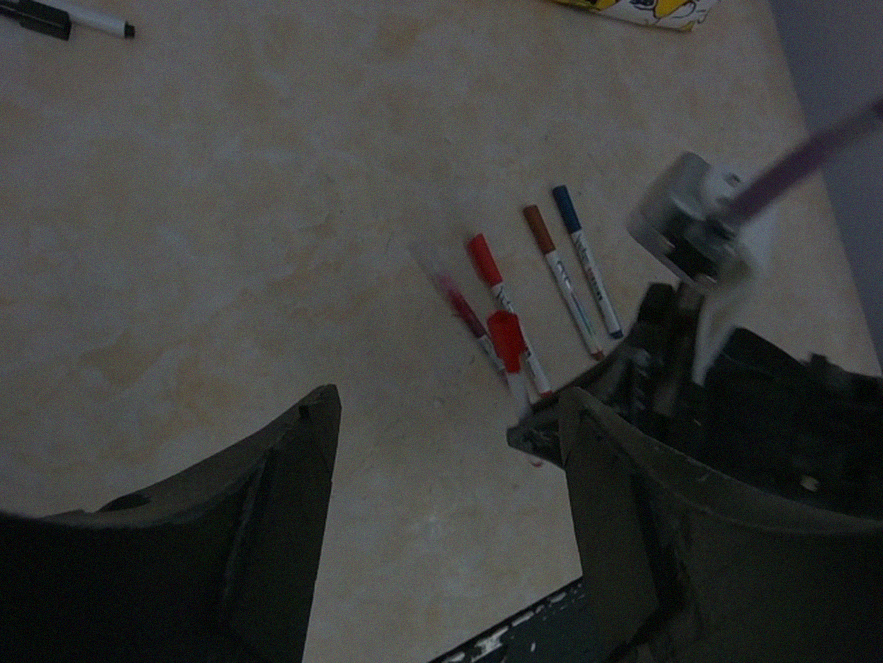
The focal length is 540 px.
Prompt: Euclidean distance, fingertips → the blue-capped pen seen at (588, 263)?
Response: 34.4 centimetres.

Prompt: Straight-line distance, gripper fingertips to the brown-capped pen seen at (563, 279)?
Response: 31.9 centimetres.

